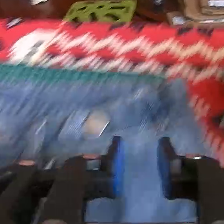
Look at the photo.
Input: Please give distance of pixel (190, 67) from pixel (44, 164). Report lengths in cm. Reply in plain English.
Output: In the real scene, pixel (190, 67) and pixel (44, 164) are separated by 16.5cm, point to point.
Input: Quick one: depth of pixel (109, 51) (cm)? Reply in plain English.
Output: The z-distance from the camera to pixel (109, 51) is 31.3cm.
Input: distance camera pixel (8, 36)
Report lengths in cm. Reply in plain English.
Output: The distance from the camera to pixel (8, 36) comes out to 36.6cm.
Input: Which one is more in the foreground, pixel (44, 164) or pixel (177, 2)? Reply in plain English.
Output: In the depth comparison of pixel (44, 164) and pixel (177, 2), the closer one is pixel (44, 164).
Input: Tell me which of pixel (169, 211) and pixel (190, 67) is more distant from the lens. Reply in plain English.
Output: When pixel (169, 211) and pixel (190, 67) are compared by camera distance, the farther is pixel (190, 67).
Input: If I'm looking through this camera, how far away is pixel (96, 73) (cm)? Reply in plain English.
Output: In camera coordinates, pixel (96, 73) has a depth of 28.4cm.
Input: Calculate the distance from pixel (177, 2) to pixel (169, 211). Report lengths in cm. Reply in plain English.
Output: As the crow flies, pixel (177, 2) to pixel (169, 211) is 122.1cm.
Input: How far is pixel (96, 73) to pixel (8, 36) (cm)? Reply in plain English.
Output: The direct distance between pixel (96, 73) and pixel (8, 36) works out to 16.2cm.
